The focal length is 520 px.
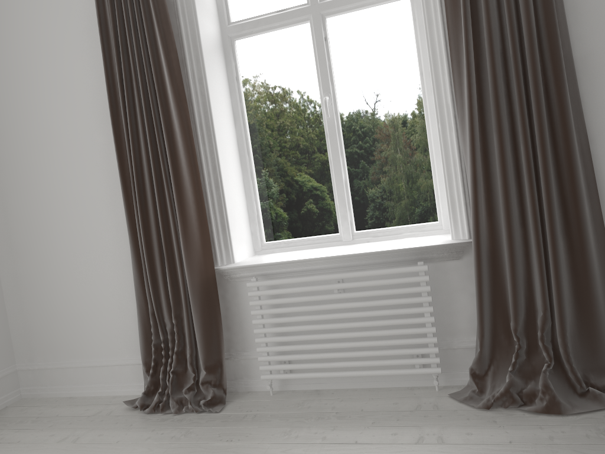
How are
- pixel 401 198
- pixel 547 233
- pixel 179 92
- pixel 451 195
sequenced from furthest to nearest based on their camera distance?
pixel 401 198 > pixel 179 92 > pixel 451 195 > pixel 547 233

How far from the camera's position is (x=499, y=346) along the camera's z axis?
2.29 metres

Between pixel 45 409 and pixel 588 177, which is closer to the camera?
pixel 588 177

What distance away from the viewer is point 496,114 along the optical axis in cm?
216

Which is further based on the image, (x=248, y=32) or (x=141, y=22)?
(x=248, y=32)

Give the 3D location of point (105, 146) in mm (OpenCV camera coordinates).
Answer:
(-1085, -444, 2886)

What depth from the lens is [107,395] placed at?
9.92 ft

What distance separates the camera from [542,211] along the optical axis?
7.16ft

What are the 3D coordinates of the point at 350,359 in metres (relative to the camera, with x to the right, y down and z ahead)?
(0.24, 0.66, 2.61)

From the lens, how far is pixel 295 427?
227 cm

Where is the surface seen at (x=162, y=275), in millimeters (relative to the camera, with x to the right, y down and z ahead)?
(-724, 249, 2714)

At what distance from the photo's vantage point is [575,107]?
7.09ft

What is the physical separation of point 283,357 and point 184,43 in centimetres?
167

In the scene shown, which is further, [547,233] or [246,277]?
[246,277]

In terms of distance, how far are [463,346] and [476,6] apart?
4.94 ft

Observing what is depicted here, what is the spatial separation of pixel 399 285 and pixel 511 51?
113 centimetres

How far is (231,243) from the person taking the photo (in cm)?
277

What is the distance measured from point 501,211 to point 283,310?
43.5 inches

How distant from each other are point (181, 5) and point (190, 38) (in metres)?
0.17

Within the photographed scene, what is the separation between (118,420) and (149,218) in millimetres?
1026

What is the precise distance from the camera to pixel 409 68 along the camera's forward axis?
274 centimetres

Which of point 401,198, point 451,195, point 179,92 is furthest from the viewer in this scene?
point 401,198

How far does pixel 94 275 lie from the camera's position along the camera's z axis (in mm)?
2992
